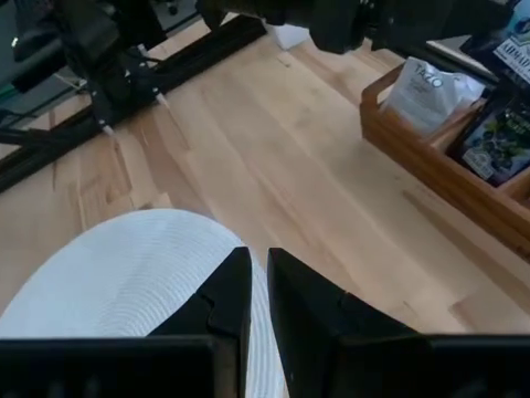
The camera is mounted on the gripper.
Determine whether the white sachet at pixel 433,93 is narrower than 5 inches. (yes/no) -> yes
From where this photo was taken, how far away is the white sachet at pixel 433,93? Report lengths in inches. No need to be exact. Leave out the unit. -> 13
